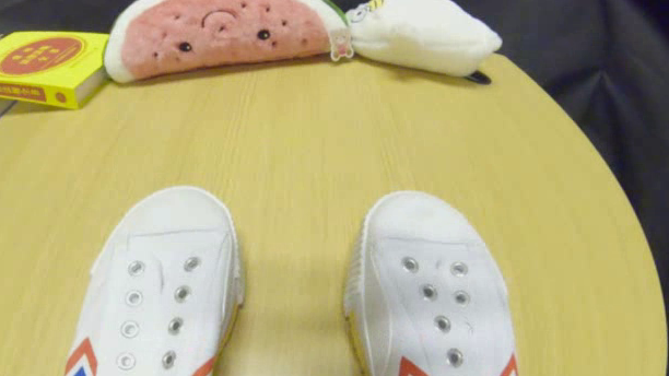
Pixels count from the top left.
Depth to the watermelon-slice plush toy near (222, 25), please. 13.8 in
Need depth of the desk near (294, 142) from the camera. 12.1 in
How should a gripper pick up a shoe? Grip the shoe gently by its side or opening edge
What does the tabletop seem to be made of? Light wood or wood laminate
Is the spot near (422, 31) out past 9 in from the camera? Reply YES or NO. YES
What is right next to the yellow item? The watermelon-slice plush
